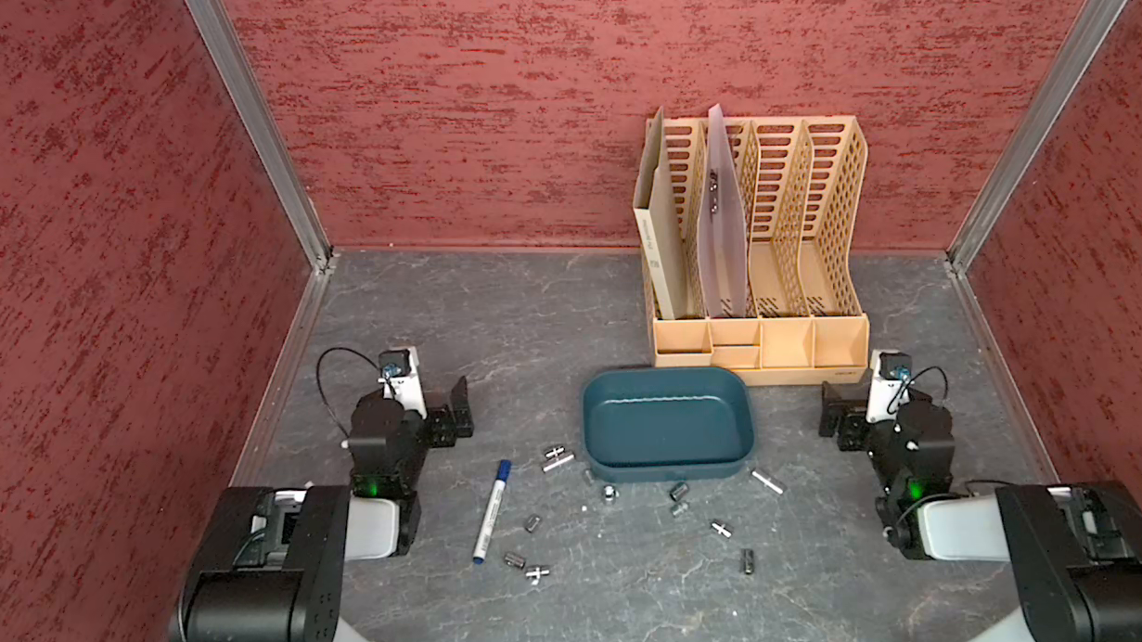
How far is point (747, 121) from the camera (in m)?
1.036
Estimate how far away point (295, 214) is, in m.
1.187
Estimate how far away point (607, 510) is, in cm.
93.1
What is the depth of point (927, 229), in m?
1.231
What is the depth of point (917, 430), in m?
0.728
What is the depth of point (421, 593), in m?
0.849
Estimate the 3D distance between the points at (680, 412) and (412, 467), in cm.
42.4
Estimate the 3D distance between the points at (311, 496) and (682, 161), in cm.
77.9
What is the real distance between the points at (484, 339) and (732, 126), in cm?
52.1
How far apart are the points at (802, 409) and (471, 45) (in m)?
0.726
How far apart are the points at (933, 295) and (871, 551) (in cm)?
50.0
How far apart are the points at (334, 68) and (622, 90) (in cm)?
42.5
